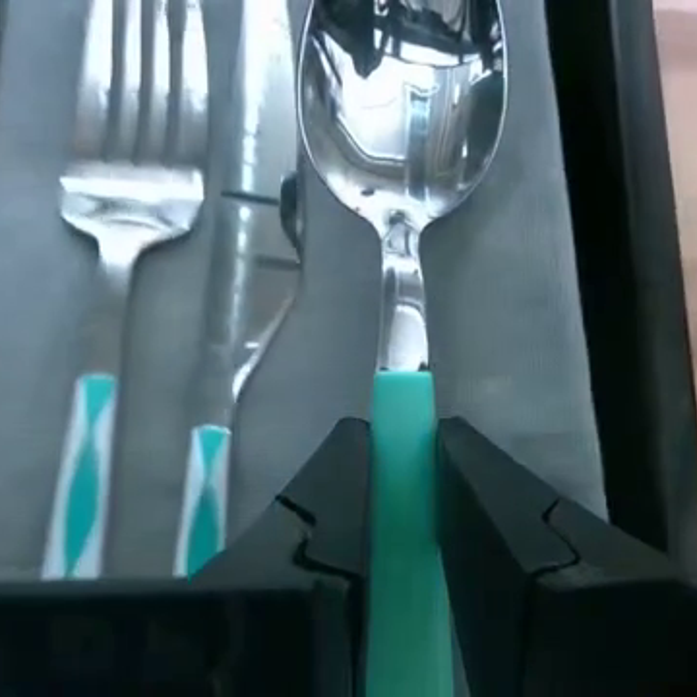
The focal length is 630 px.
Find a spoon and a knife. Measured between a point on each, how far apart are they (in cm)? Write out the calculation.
Spoon: pixel (403, 90), depth ≈ 12.5 cm
Knife: pixel (252, 279), depth ≈ 13.1 cm
Offset across the image ≈ 4.8 cm
Depth offset = 13.1 − 12.5 = 0.6 cm
Distance = √(offset across the image² + depth offset²) = √(4.8² + 0.6²) = 4.8 cm
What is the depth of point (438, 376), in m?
0.12
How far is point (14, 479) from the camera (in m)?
0.12
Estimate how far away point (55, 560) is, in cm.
11.7
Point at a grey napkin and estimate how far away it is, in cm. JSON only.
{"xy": [498, 250], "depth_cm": 13.1}
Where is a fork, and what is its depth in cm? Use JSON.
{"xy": [132, 181], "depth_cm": 13.3}
